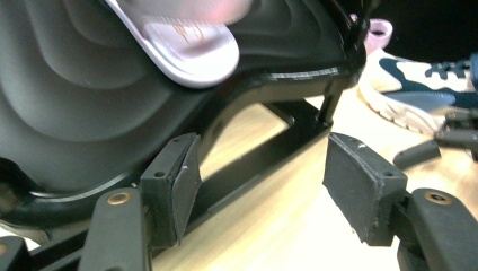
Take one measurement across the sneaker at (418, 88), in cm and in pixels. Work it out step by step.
Physical span ≈ 8.2 cm
Edges: (413, 129), (422, 63)
Span in pixels = sqrt((422 - 413)^2 + (129 - 63)^2) = 67 px
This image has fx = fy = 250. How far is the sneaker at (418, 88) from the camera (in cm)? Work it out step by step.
Depth = focal length * physical span / span in pixels = 250 * 8.2 / 67 = 30.6 cm
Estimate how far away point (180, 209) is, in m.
0.077
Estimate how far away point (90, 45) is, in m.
0.139
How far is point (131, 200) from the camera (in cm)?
6.4
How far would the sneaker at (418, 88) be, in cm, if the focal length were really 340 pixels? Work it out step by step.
Depth = focal length * physical span / span in pixels = 340 * 8.2 / 67 = 41.6 cm
